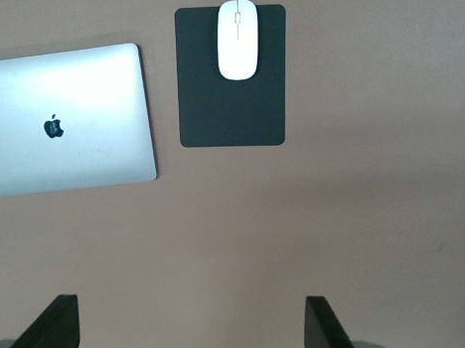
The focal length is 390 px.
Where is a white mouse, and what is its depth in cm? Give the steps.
Position in the image: (237, 25)
Opposite edges: (218, 39), (257, 39)
Size in the image = 257 - 218 = 39 px
Physical size ≈ 5.8 cm
Distance = focal length * physical size / size in the image = 390 * 5.8 / 39 = 58.0 cm
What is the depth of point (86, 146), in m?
0.609
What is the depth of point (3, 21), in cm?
58.1
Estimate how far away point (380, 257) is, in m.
0.643
